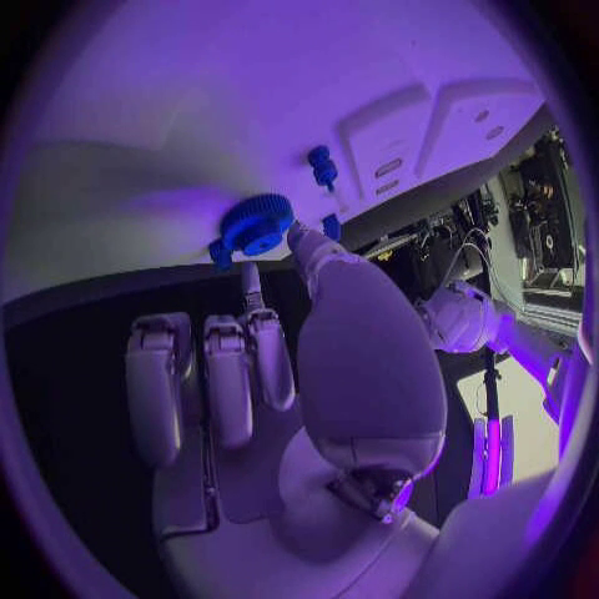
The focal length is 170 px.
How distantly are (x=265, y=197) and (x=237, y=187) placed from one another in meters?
0.02

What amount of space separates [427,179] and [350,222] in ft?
0.43

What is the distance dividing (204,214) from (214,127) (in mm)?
57

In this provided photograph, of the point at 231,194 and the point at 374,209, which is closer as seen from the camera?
the point at 231,194

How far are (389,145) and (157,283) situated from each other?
0.878 feet

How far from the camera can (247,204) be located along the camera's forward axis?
10.6 cm

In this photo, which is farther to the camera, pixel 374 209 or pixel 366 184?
pixel 374 209

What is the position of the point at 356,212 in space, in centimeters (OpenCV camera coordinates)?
(8.5, -9.7, 21.2)

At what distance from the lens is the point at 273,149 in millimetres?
74

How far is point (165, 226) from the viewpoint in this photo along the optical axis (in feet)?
0.28

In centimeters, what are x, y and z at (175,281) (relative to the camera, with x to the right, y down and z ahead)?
(-16.9, -2.1, 20.1)

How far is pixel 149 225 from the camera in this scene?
0.248 ft

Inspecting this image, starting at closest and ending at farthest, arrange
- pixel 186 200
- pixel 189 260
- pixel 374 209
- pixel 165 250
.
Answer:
pixel 186 200, pixel 165 250, pixel 189 260, pixel 374 209

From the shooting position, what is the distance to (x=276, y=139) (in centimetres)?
6.8

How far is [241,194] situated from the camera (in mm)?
98

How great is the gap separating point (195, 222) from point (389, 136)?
0.14 m

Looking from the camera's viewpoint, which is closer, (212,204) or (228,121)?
(228,121)

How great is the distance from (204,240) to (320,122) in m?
0.11

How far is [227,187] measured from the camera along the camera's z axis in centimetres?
8.7

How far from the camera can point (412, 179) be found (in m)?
0.14

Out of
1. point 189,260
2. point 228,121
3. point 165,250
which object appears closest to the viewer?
point 228,121

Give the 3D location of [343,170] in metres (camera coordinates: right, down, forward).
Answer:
(0.038, -0.080, 0.112)

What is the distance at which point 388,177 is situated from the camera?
12.4 centimetres
